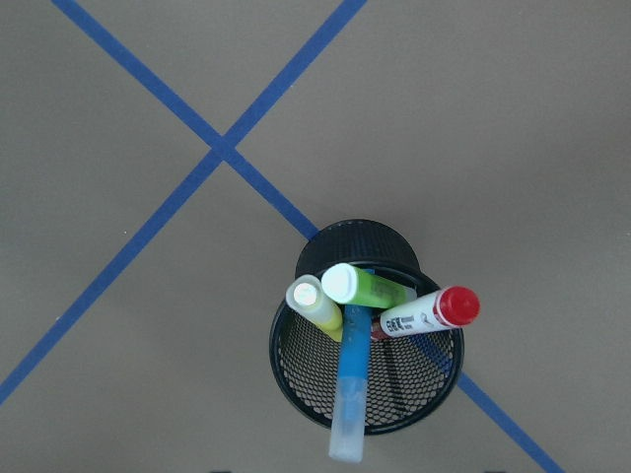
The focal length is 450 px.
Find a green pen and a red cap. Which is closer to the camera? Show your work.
Green pen: pixel (347, 283), depth ≈ 17.0 cm
Red cap: pixel (458, 304), depth ≈ 14.9 cm
Comparison: 14.9 < 17.0
Closer to the camera: red cap
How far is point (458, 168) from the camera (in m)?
0.280
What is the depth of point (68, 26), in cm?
27.1
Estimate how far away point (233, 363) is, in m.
0.322
